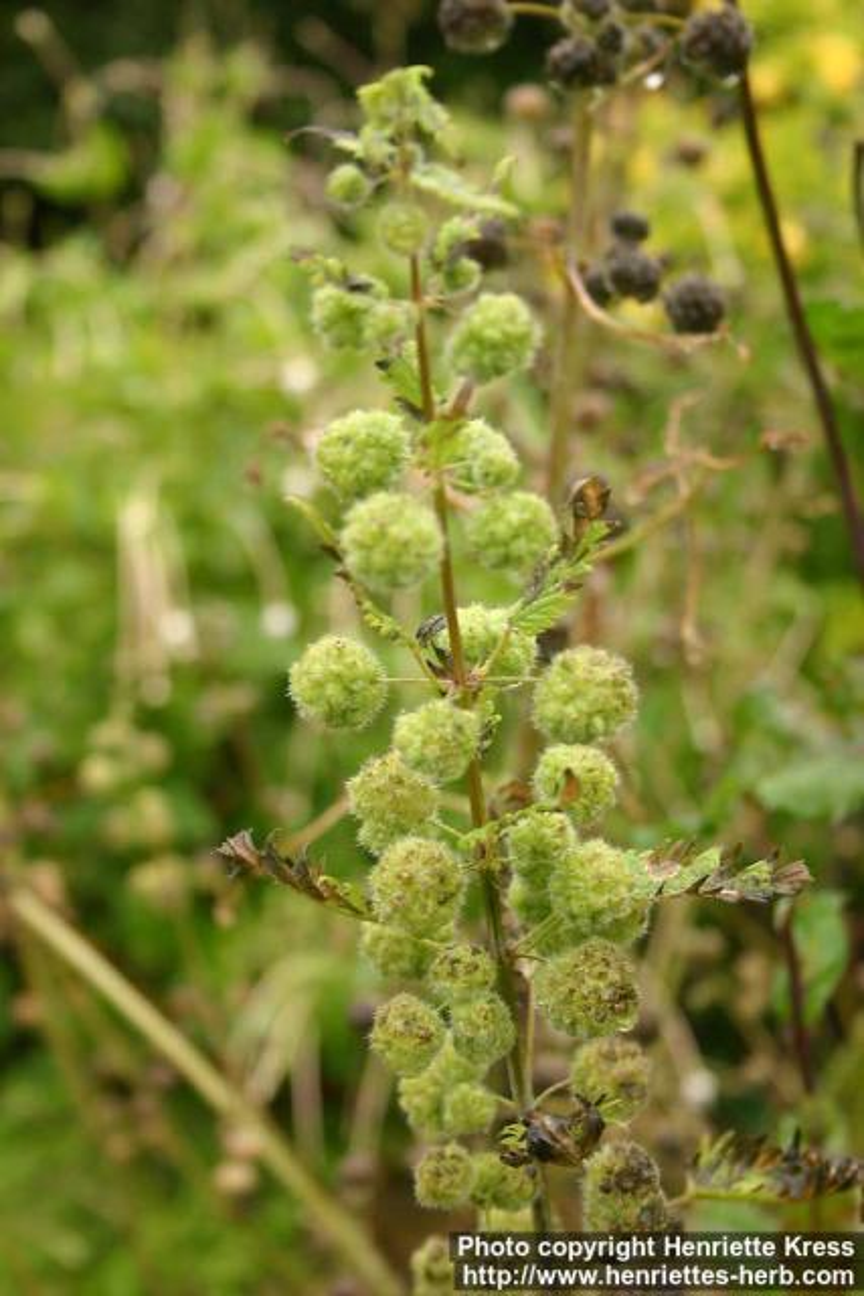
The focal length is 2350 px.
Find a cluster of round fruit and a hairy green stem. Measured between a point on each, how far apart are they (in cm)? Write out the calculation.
Cluster of round fruit: at (648, 276), depth ≈ 31.6 cm
Hairy green stem: at (476, 768), depth ≈ 23.1 cm
Gap across the image ≈ 6.7 cm
Depth gap = 31.6 - 23.1 = 8.5 cm
Distance = √(gap across the image² + depth gap²) = √(6.7² + 8.5²) = 10.8 cm
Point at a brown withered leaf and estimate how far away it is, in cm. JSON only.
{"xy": [725, 873], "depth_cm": 22.7}
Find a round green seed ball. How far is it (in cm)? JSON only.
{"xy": [599, 892], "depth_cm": 21.8}
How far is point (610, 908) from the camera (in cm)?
21.9
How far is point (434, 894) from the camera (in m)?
0.221
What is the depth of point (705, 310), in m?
0.319
